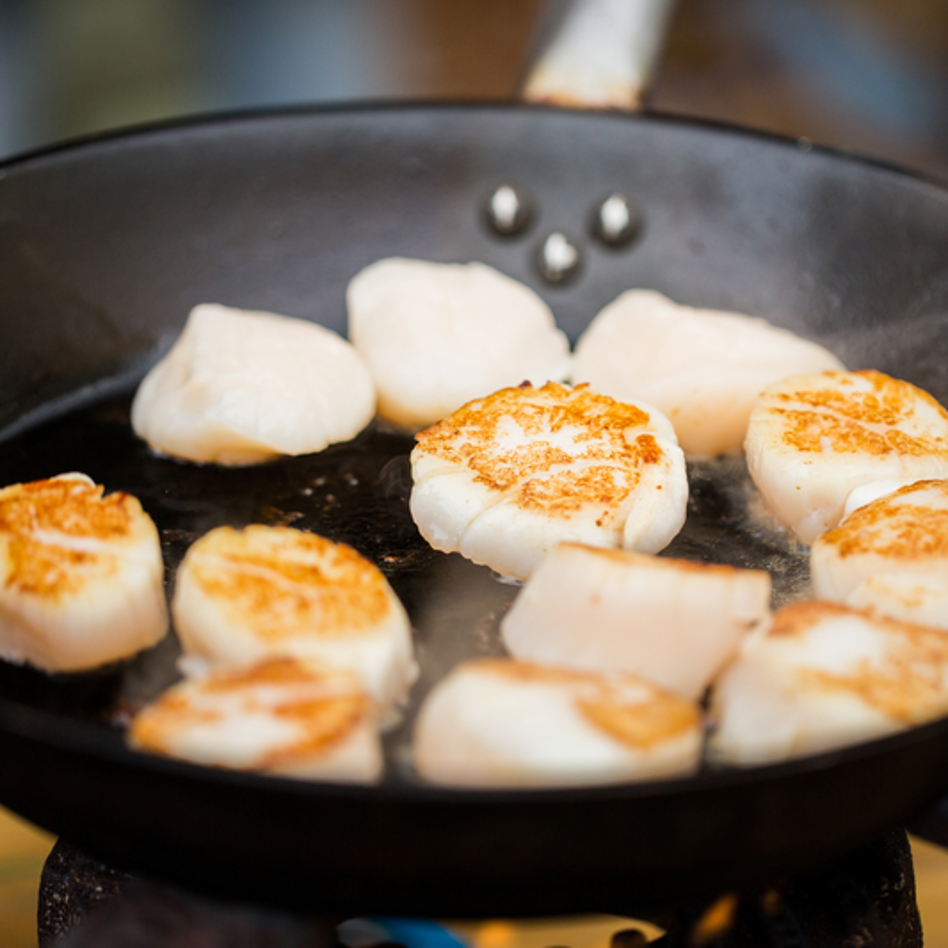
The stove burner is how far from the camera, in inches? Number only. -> 11.0
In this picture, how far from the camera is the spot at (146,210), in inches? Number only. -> 15.2
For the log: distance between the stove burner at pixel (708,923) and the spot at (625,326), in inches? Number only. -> 5.2
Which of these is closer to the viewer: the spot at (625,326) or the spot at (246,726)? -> spot at (246,726)
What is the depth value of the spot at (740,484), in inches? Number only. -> 13.1
